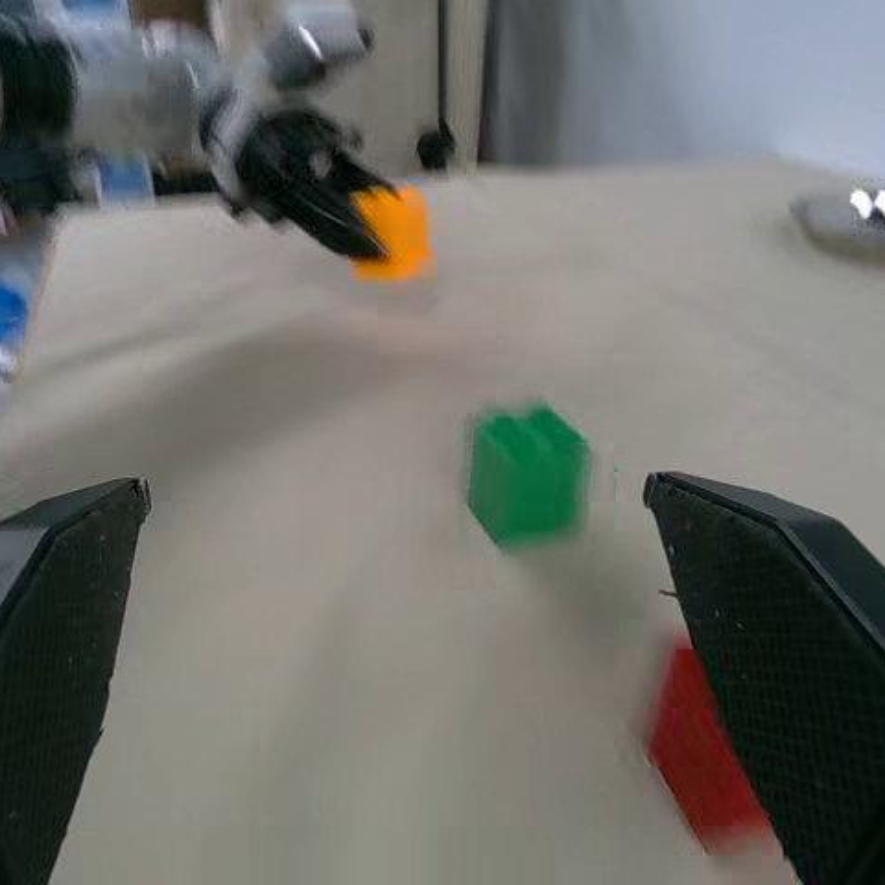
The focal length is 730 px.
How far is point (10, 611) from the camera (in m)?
0.06
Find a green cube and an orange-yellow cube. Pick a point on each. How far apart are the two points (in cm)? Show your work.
Green cube: pixel (530, 472), depth ≈ 24.9 cm
Orange-yellow cube: pixel (391, 229), depth ≈ 39.9 cm
Difference in the image plane ≈ 13.4 cm
Depth difference = 39.9 − 24.9 = 15.0 cm
Straight-line distance = √(difference in the image plane² + depth difference²) = √(13.4² + 15.0²) = 20.1 cm
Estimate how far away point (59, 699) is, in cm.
7.1
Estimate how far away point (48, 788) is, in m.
0.07
